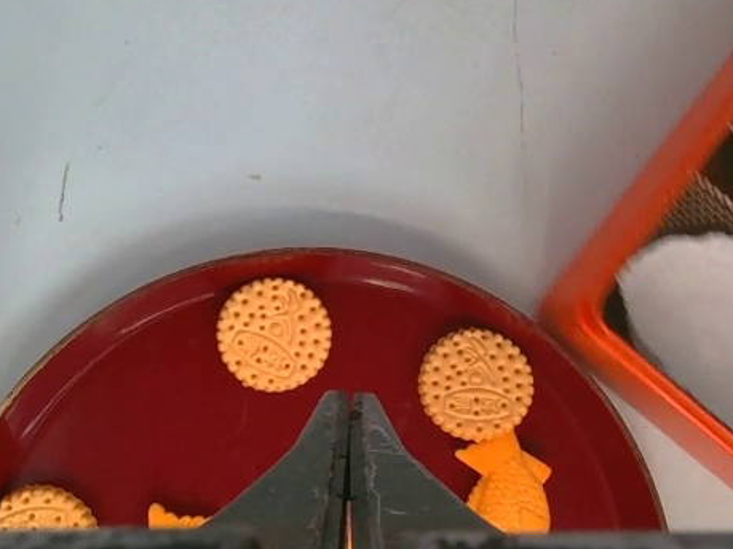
<question>I'm about to grab the round cookie at (475,367). How wide is it?</question>
<answer>48 millimetres</answer>
<question>How far off is the bright orange fish-shaped cookie at (507,498) from whoever took this picture?</question>
<answer>295 millimetres</answer>
<question>Report the depth value at the plate.</question>
<answer>294 millimetres</answer>
